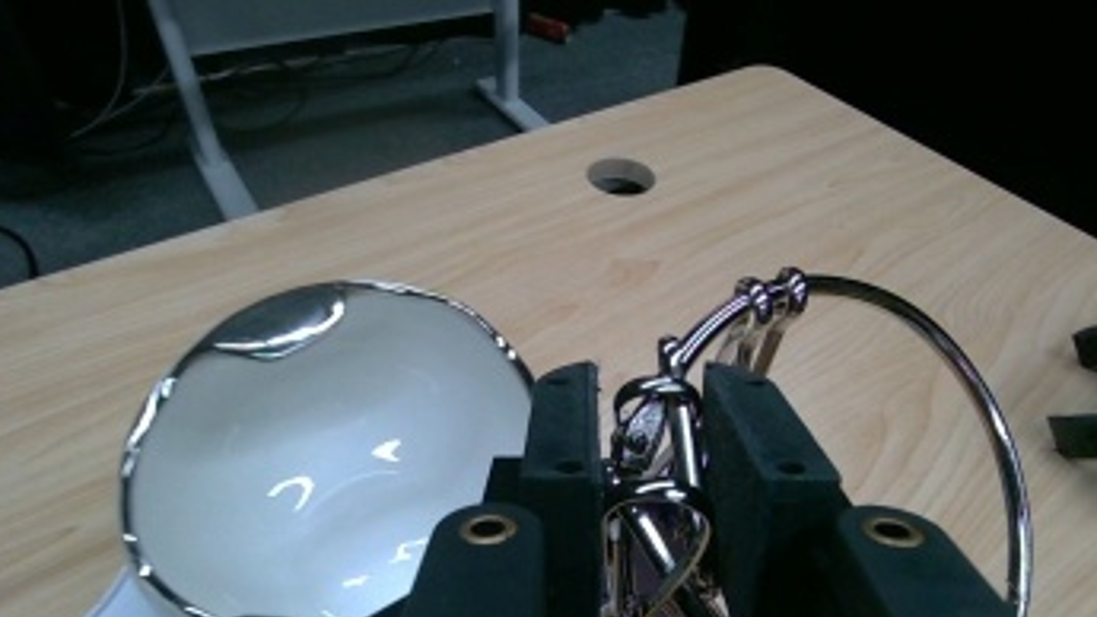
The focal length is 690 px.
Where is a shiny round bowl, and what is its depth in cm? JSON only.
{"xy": [325, 497], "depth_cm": 25.5}
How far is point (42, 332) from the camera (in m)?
0.354
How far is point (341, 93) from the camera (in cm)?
182.9
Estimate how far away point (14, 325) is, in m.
0.356
